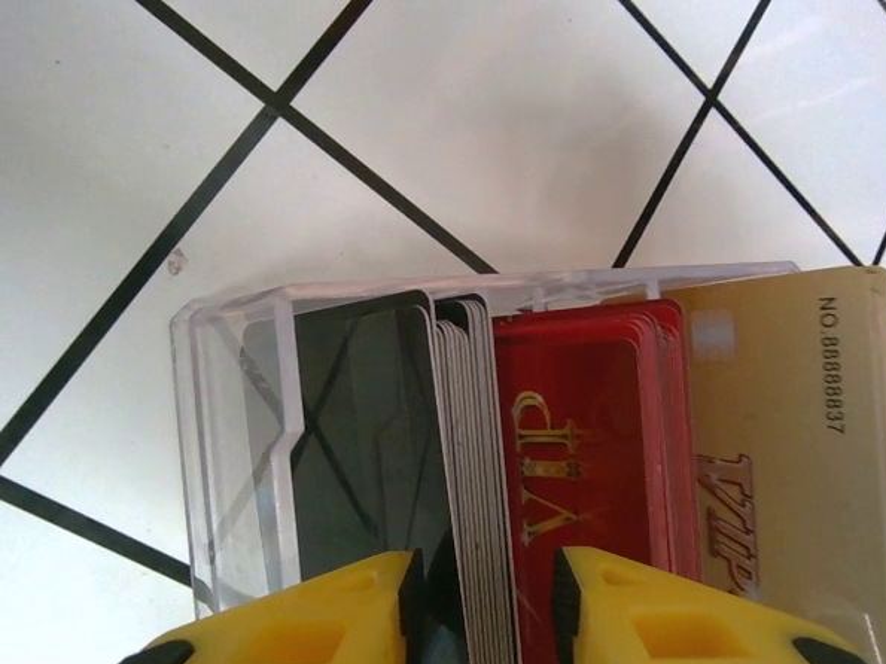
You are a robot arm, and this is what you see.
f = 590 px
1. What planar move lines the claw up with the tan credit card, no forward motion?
right 57 millimetres, then up 21 millimetres
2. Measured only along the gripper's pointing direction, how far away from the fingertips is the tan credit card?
28 millimetres
